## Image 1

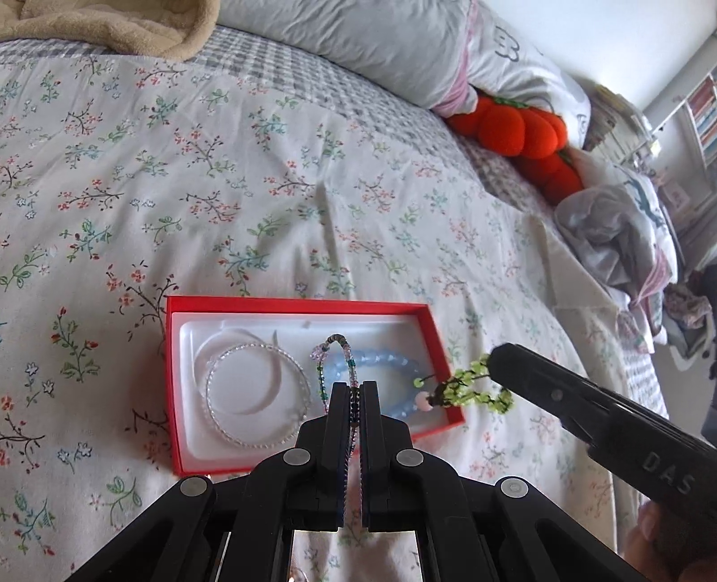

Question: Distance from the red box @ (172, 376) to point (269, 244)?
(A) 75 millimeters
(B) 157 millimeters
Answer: (B)

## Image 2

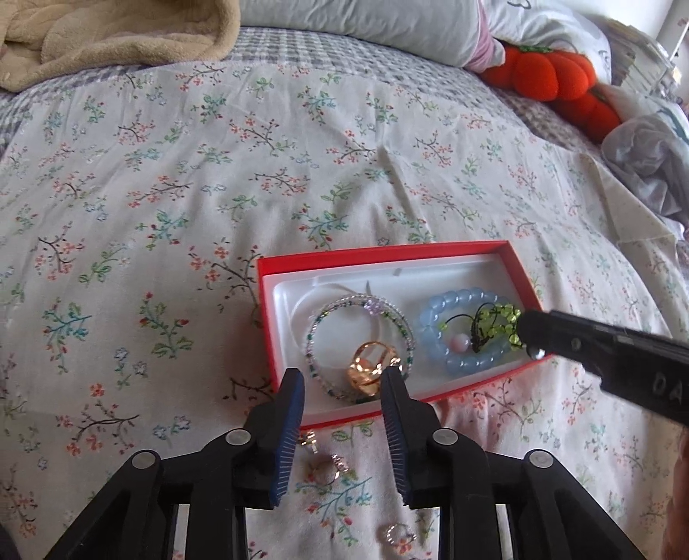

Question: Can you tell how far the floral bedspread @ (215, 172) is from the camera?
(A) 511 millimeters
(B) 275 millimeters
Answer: (B)

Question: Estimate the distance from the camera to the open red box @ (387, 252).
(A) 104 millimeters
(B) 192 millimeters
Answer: (B)

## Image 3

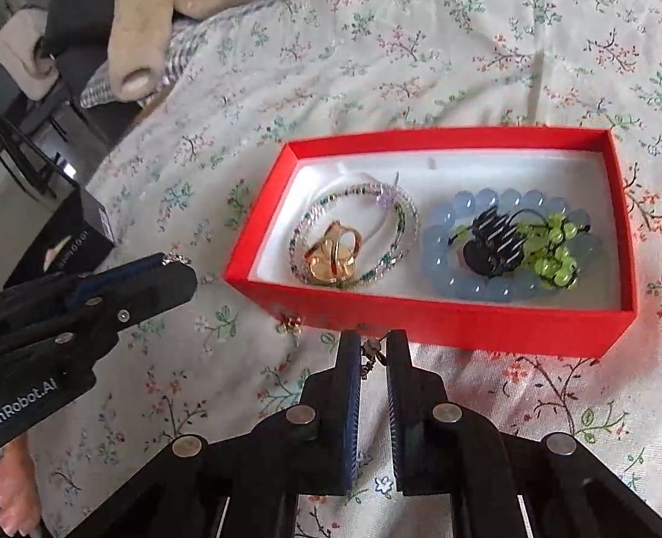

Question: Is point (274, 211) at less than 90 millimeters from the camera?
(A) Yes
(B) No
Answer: (B)

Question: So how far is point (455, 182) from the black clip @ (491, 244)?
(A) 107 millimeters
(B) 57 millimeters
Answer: (B)

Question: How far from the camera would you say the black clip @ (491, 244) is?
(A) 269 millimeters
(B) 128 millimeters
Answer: (B)

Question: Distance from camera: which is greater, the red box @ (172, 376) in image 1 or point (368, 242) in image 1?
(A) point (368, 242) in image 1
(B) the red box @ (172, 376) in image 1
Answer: (A)

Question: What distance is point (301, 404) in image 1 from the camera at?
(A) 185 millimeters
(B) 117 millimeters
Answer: (A)

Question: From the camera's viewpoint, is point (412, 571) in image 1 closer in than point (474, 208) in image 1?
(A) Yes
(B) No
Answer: (A)

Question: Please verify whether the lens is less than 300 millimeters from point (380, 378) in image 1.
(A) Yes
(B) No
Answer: (A)

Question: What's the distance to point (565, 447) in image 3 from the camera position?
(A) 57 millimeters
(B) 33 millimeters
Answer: (A)

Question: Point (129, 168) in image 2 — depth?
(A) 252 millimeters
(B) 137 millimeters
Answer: (A)

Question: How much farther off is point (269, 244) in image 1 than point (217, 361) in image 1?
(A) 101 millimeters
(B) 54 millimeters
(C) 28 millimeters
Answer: (A)

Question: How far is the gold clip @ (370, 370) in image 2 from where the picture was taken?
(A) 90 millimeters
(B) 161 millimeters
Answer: (B)

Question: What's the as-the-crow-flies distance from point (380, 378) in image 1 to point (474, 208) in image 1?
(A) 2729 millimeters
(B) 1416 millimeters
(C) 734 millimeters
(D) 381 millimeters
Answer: (D)

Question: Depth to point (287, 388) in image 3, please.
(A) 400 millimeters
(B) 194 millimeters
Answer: (B)

